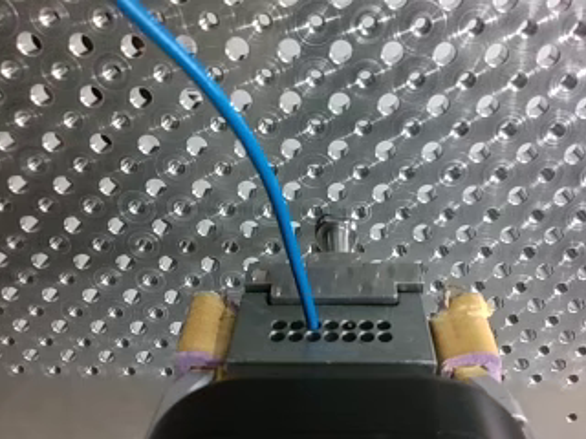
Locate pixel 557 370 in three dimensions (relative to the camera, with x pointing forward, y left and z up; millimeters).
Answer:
(284, -141, -81)

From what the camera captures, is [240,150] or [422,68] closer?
[422,68]

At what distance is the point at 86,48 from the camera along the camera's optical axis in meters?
0.223

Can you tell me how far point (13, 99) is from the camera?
233mm

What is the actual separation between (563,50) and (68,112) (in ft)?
0.648

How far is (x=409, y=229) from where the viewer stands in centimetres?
24.9

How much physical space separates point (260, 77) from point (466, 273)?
131 millimetres

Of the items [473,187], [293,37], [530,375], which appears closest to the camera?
[293,37]

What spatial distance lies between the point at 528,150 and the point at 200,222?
0.147 m

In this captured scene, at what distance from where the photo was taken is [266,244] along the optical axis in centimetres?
25.8

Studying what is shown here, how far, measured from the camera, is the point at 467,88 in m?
0.217

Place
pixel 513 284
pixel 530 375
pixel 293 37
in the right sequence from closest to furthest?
pixel 293 37, pixel 513 284, pixel 530 375

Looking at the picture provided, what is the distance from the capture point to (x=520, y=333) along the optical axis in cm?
27.4

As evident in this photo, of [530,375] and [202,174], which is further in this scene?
[530,375]

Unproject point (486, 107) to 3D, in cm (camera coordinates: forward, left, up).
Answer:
(22.0, -7.8, 4.6)

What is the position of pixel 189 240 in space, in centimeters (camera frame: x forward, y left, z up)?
(26.1, 4.8, -1.0)

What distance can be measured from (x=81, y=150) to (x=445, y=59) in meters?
0.155

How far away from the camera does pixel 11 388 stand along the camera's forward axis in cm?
31.5

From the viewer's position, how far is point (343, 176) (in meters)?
0.239

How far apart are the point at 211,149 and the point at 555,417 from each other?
24.1 cm

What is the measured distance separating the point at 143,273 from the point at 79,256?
30 mm

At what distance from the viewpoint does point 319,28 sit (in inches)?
8.28

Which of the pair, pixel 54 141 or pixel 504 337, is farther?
pixel 504 337
